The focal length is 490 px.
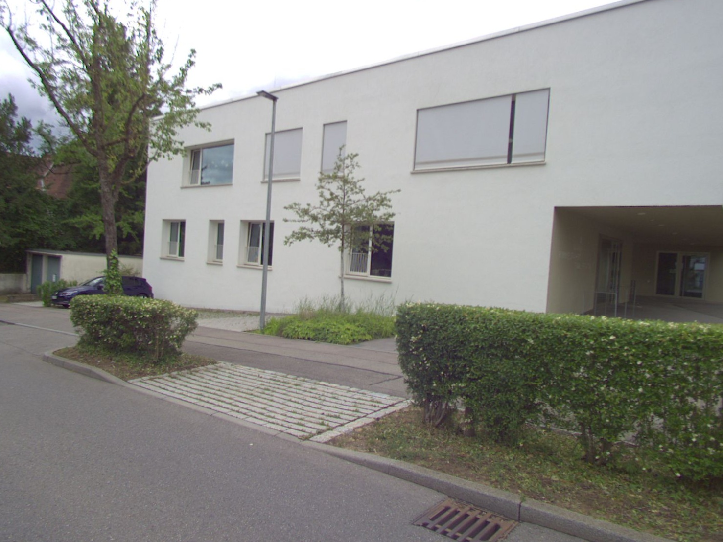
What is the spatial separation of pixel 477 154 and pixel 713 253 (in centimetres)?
1946

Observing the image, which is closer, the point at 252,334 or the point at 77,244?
the point at 252,334

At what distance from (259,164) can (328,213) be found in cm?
670

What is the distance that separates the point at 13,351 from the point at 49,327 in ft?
15.9

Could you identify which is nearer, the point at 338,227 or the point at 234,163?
the point at 338,227

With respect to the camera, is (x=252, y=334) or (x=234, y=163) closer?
(x=252, y=334)

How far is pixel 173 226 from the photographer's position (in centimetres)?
2415

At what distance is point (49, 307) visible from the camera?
20.6m

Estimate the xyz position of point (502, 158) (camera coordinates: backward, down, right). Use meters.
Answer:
(-13.46, -2.96, 3.78)

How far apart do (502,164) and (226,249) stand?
11979 millimetres

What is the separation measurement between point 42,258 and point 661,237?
105 feet

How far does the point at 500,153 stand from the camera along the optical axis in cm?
1355

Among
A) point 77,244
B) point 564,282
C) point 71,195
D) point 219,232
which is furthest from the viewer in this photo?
point 71,195

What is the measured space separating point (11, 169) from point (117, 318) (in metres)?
25.7

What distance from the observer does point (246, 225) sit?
20.2 metres

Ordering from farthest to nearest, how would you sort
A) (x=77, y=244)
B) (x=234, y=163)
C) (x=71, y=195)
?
1. (x=71, y=195)
2. (x=77, y=244)
3. (x=234, y=163)

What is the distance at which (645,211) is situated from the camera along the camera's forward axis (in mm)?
13050

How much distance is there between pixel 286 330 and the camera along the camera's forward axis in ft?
37.9

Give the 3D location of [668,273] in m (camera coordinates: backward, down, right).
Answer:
(-33.87, 0.16, 20.02)

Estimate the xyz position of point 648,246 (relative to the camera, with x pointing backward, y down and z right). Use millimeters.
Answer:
(-28122, -1312, 15632)

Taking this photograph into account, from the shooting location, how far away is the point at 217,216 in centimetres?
2083

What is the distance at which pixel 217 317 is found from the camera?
16618 millimetres

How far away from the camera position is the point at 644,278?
1111 inches
